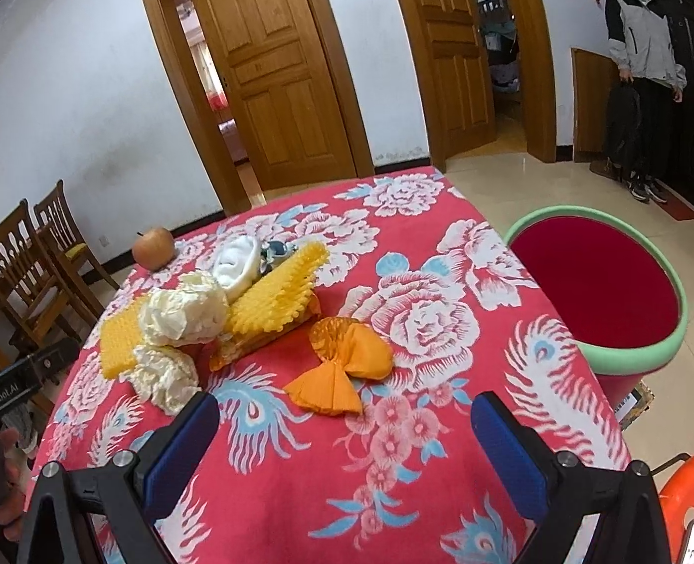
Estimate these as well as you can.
| the point at x=259, y=150 depth from viewpoint (m) | 2.039 |
| true distance the point at x=349, y=103 to the point at x=385, y=74 (m) | 0.272 |
| more remote of the point at x=271, y=247 and the point at x=349, y=103 | point at x=349, y=103 |
| the point at x=541, y=329 observed depth (m) | 0.185 |
| far object the point at x=313, y=372 vs the point at x=385, y=74 | point at x=385, y=74 |
| d(the point at x=313, y=372, the point at x=271, y=247) (m) | 0.118 |
